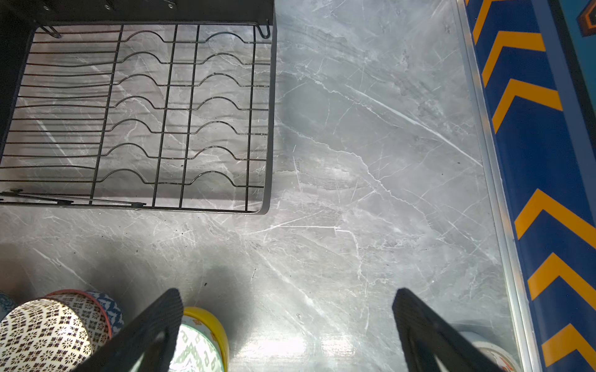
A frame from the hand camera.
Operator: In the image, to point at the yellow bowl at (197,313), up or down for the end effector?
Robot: Down in the wrist-cam view.
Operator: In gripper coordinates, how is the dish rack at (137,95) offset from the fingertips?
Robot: 241 mm to the left, 51 mm up and 298 mm forward, relative to the hand.
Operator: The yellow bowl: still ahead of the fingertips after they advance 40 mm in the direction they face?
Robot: yes
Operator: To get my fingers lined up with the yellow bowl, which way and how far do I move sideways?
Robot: Something like 104 mm to the left.
